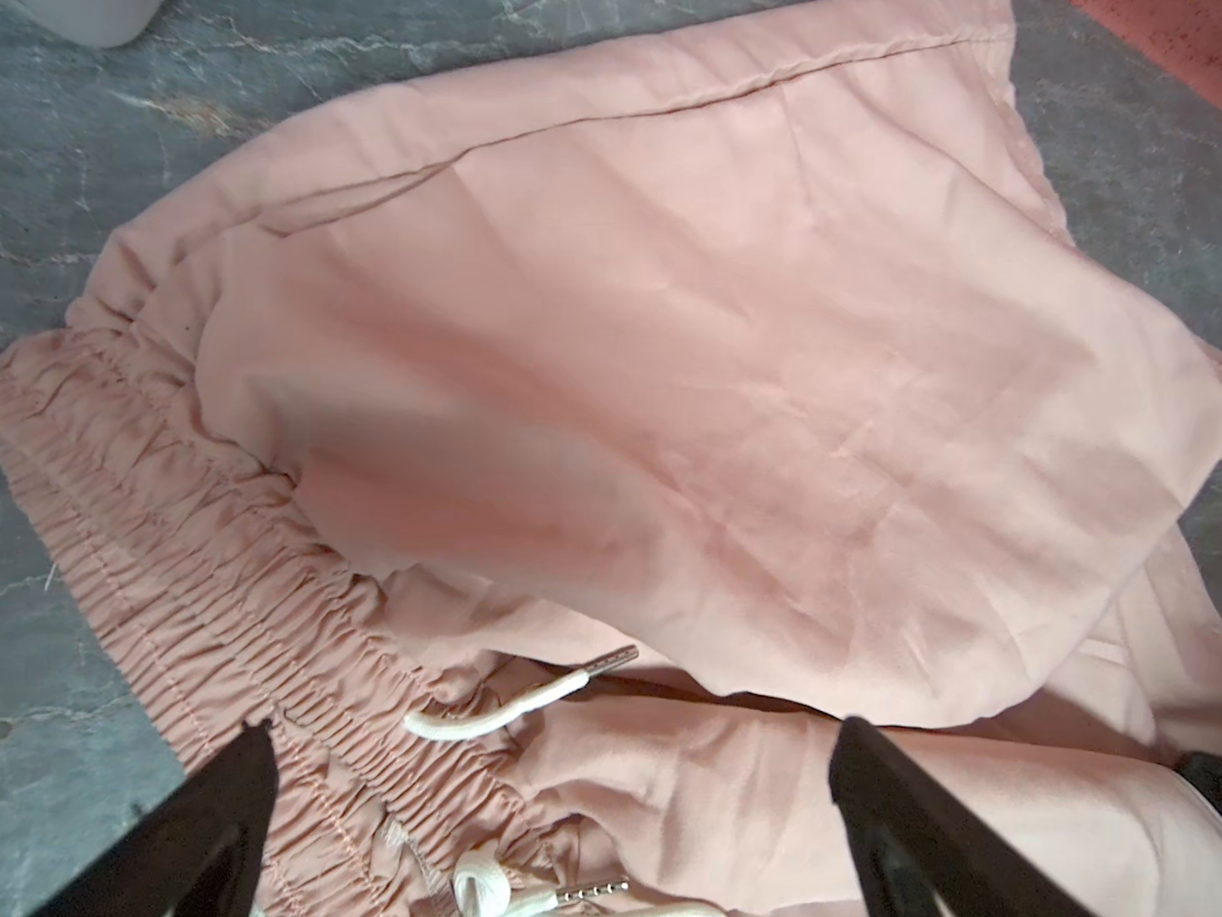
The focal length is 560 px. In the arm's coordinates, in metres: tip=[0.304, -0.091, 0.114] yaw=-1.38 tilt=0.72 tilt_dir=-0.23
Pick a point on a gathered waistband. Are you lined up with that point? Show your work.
Gathered waistband: pixel (212, 543)
Going straight down, the gripper lands at: (460, 667)
Error right in the picture ≈ -0.068 m
Error up in the picture ≈ 0.033 m
Picture right, in the arm's axes = (cos(yaw), sin(yaw)) = (cos(-1.38), sin(-1.38)) = (0.190, -0.982)
Picture up, in the arm's axes = (-sin(yaw), cos(yaw)) = (0.982, 0.190)
Move = error right × picture right + error up × picture up = -0.068 × (0.190, -0.982) + 0.033 × (0.982, 0.190) = (0.019, 0.073) m
Target = tip + move = (0.304, -0.091) + (0.019, 0.073) = (0.323, -0.018) m
Length of the move = √(0.019² + 0.073²) = 0.075 m
Lined up (within 0.02 m)? 0.075 ≥ 0.02, so no
